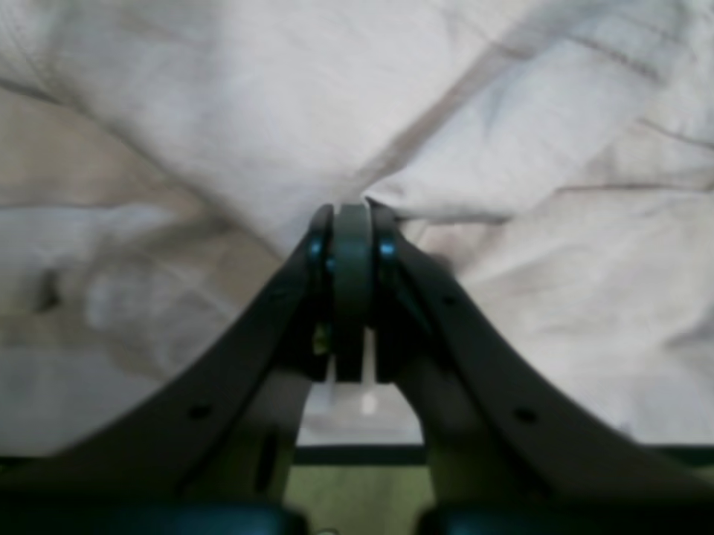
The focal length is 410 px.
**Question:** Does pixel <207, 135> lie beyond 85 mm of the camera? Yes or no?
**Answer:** yes

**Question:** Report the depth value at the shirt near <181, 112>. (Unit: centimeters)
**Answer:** 12.7 cm

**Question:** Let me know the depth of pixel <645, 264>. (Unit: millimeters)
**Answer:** 135 mm

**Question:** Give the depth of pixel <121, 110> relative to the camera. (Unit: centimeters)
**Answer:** 12.6 cm

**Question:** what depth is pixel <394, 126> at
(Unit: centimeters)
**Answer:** 13.3 cm

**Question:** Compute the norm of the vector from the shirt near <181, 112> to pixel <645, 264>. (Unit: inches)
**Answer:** 6.3 in

